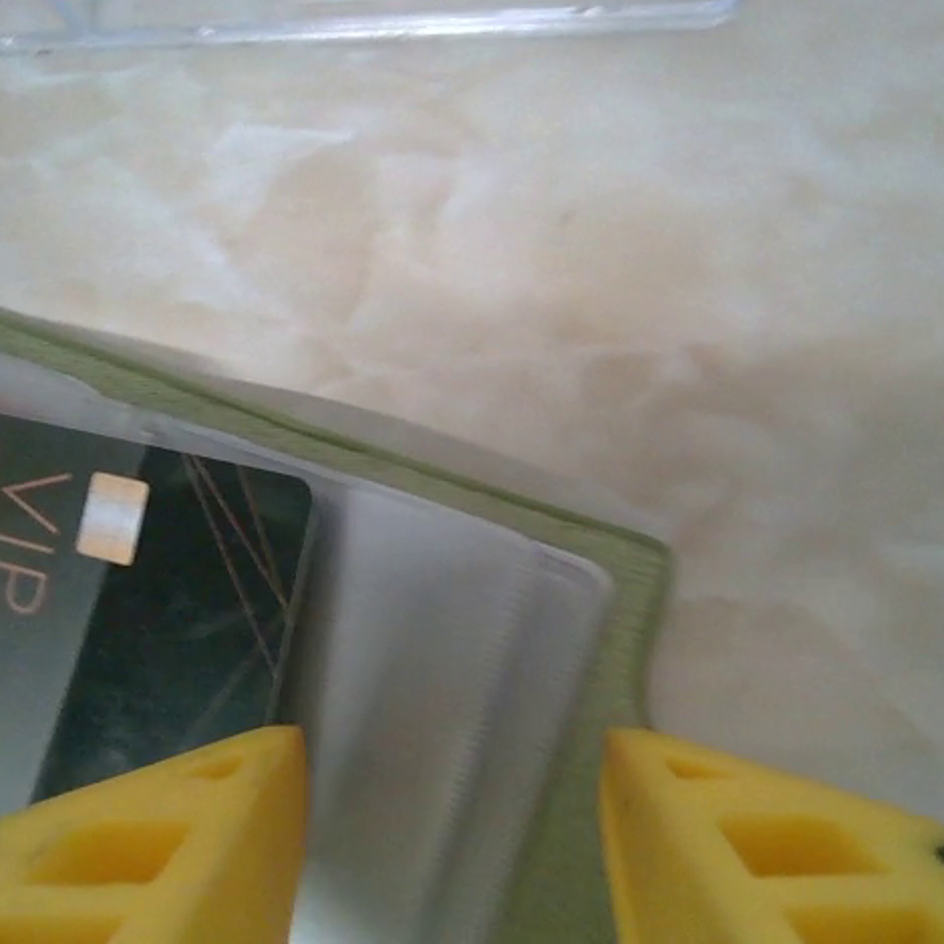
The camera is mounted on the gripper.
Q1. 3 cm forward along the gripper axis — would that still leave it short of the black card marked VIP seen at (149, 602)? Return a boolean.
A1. false

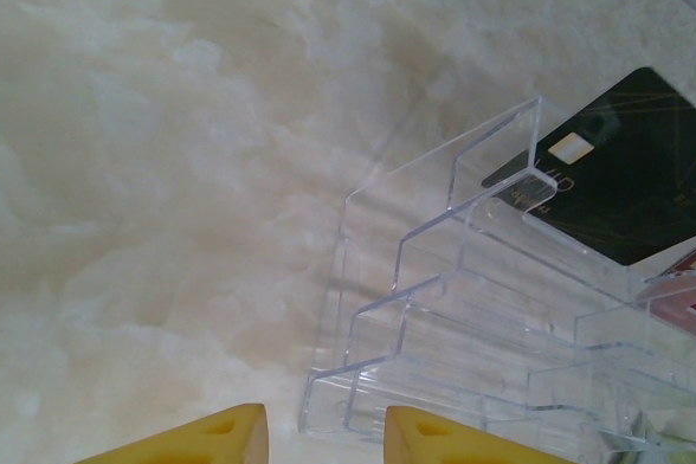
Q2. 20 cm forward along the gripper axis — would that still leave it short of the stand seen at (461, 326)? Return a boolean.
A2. false

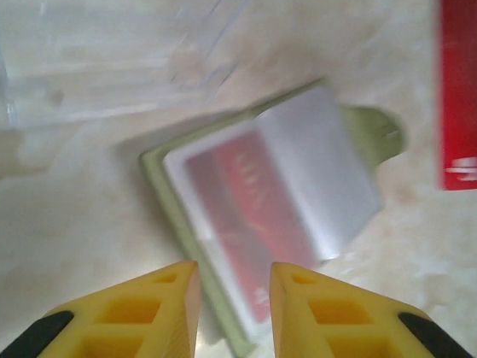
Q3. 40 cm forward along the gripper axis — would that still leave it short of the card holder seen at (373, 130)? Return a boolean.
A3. false

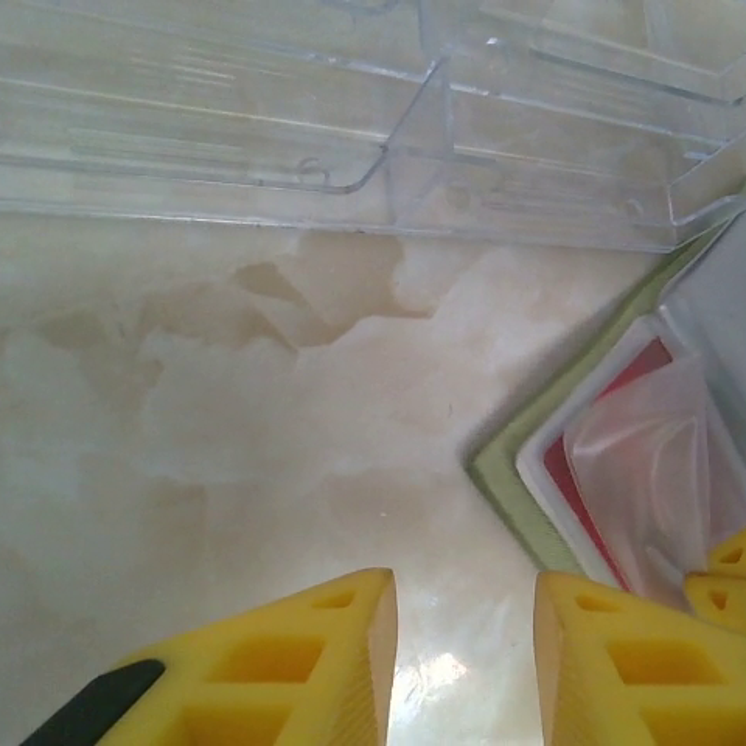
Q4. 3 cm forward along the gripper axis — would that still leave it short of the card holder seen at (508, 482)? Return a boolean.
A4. true

